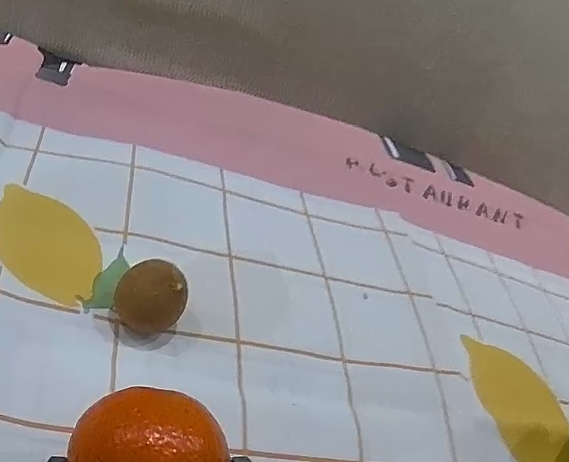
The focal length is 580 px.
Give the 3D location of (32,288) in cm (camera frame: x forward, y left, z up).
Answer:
(20.0, 9.4, -2.0)

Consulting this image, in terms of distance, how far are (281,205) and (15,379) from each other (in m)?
0.177

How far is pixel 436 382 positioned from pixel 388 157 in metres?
0.204

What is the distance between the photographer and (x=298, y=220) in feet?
1.004

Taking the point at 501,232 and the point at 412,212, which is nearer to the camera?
the point at 412,212

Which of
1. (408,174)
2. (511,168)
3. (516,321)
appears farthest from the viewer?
(511,168)

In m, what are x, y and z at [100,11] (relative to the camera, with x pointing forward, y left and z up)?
(0.376, 0.121, 0.161)

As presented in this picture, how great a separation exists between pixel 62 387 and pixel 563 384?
279mm

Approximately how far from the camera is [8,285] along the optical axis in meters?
0.196

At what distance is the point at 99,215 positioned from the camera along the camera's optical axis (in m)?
0.244

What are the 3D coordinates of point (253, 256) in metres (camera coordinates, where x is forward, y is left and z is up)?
(0.267, 0.014, -0.012)

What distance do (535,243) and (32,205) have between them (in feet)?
1.189

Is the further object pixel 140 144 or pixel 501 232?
pixel 501 232

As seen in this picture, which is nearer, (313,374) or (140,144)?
(313,374)

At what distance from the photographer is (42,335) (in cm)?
18.8

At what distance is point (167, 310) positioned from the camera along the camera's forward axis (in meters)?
0.203

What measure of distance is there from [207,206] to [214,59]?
17.2cm

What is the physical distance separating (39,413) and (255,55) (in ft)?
1.039

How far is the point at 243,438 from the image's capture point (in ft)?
0.634

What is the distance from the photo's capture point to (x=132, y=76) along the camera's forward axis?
35.1 centimetres

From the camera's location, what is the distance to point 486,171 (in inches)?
19.48

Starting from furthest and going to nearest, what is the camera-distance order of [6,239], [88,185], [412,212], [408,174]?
[408,174] → [412,212] → [88,185] → [6,239]

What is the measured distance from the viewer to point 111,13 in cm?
37.8
